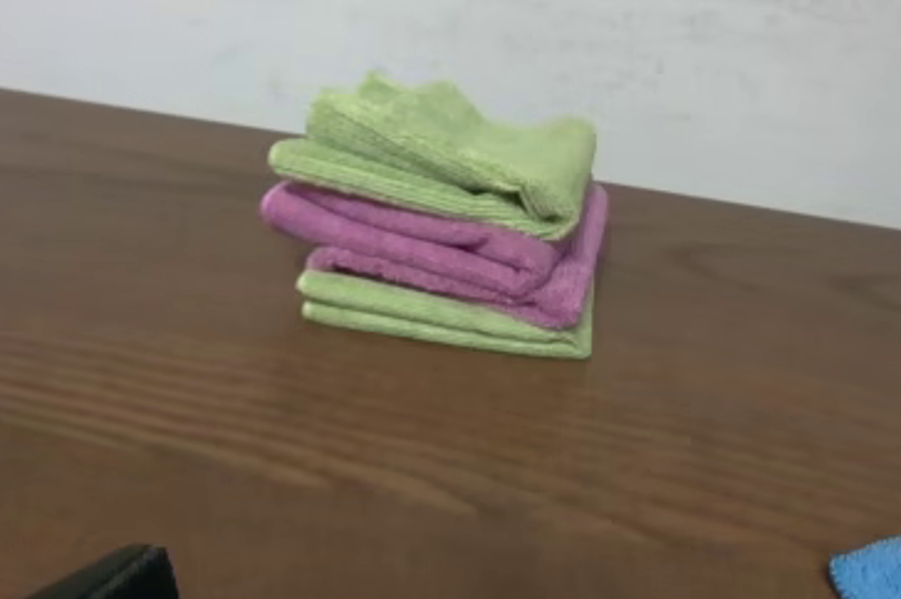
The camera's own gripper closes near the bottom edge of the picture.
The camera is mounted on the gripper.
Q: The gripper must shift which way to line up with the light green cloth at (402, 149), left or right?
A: Left
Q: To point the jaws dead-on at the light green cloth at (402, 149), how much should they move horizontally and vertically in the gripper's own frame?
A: Left 66 millimetres and down 32 millimetres
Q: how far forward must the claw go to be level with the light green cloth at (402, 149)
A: 311 millimetres
